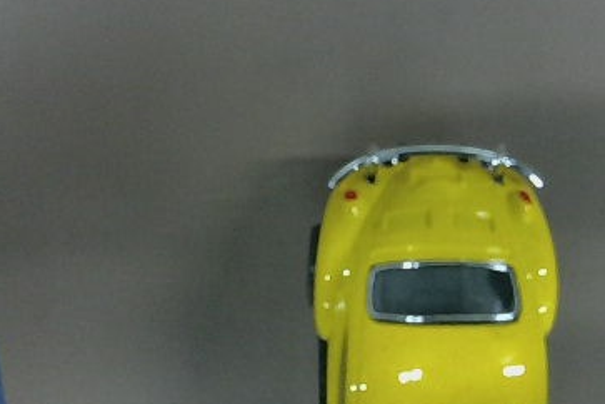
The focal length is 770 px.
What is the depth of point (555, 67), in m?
0.171
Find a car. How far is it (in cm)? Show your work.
Position in the image: (440, 336)
Endpoints: (324, 374), (547, 374)
Span in the image = 547 - 324 = 223 px
Actual span ≈ 3.9 cm
Depth = focal length * actual span / span in the image = 770 * 3.9 / 223 = 13.5 cm
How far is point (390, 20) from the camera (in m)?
0.166
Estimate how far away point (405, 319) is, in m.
0.132
